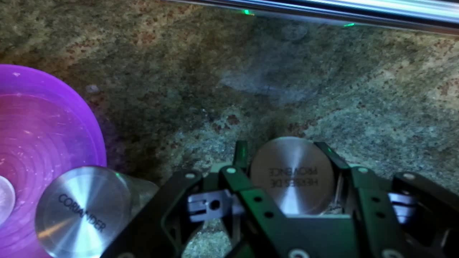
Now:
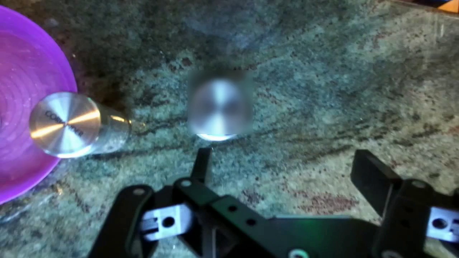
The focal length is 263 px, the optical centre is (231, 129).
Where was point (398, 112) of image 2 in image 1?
out of view
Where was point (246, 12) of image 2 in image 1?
[298, 61]
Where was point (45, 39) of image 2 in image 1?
[76, 102]
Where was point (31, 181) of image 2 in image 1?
out of view
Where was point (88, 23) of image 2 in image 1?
[124, 83]
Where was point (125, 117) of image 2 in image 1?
hidden
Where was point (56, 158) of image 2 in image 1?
hidden
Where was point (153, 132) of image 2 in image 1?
hidden
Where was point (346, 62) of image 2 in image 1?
[428, 111]
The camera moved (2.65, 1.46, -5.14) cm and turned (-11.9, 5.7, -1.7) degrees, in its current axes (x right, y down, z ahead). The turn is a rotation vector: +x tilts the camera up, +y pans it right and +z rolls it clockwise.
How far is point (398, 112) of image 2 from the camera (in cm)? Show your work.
In image 1: out of view, so can't triangulate
Depth ~ 30.7 cm
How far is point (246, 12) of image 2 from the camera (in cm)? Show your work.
In image 1: (298, 61)
Lens distortion: small
Without the rotation = (298, 61) rotated by (11.9, -5.7, 1.7) degrees = (278, 3)
Disparity in x = 278 - 246 = 32 px
Pixels from centre = 278 - 231 = 47 px
Depth = (focal length * move right - pixels from centre * move ahead) / disparity = (263 * 2.65 - 47 * (-5.14)) / 32 = (696.95 - (-241.58)) / 32 = 938.53 / 32 = 29.3 cm
